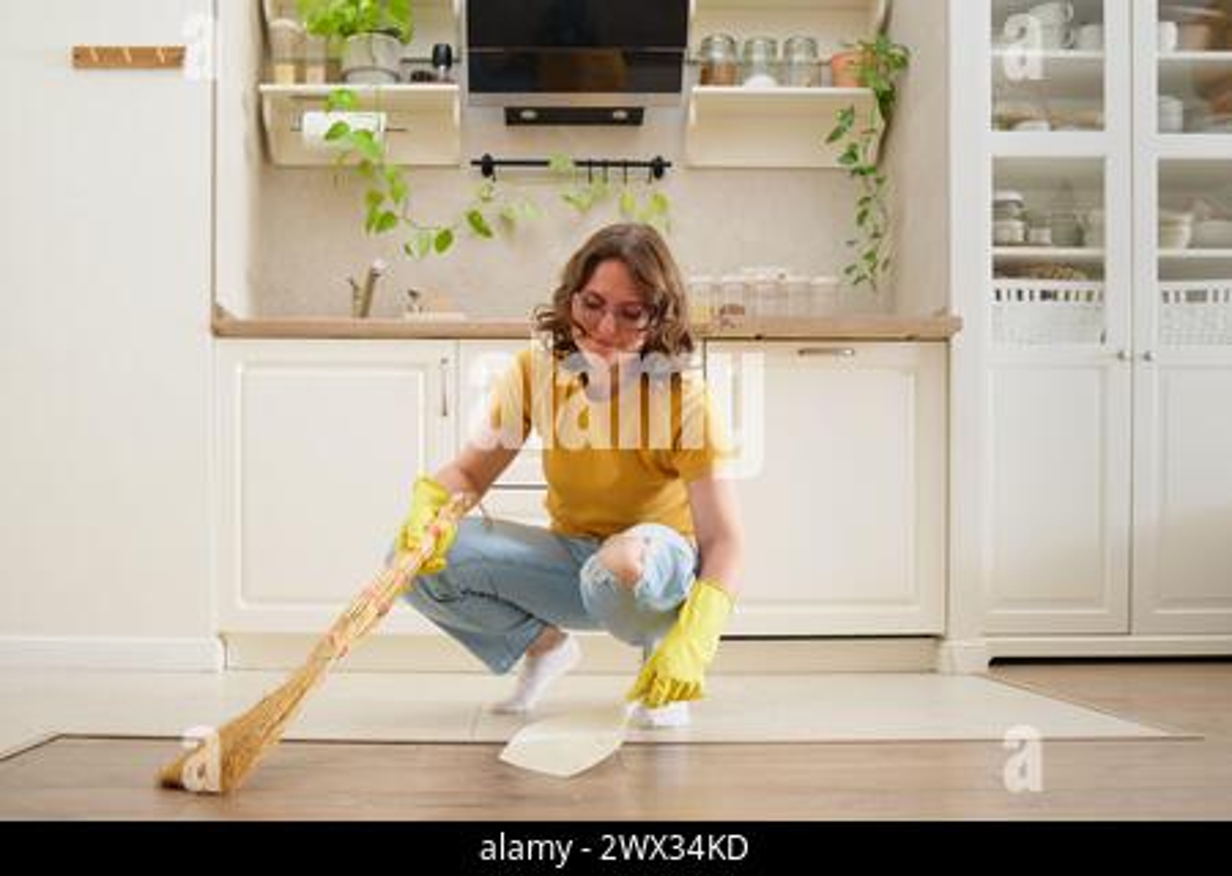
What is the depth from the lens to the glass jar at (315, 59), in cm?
325.0
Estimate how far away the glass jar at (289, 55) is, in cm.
323.2
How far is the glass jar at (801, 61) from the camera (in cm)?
333.0
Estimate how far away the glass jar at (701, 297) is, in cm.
318.8
